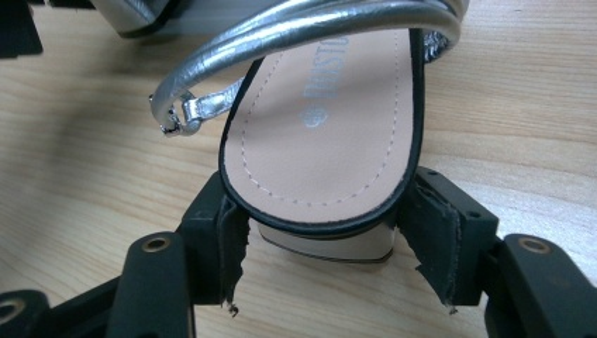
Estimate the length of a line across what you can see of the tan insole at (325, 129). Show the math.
Physical size ≈ 4.9 cm
Endpoints: (229, 137), (411, 122)
Apparent size = sqrt((411 - 229)^2 + (137 - 122)^2) = 183 px
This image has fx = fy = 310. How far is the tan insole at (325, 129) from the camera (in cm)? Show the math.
Depth = focal length * physical size / apparent size = 310 * 4.9 / 183 = 8.3 cm
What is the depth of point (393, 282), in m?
0.116
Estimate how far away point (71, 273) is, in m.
0.160
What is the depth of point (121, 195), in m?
0.172
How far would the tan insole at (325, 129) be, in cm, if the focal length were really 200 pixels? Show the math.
Depth = focal length * physical size / apparent size = 200 * 4.9 / 183 = 5.4 cm
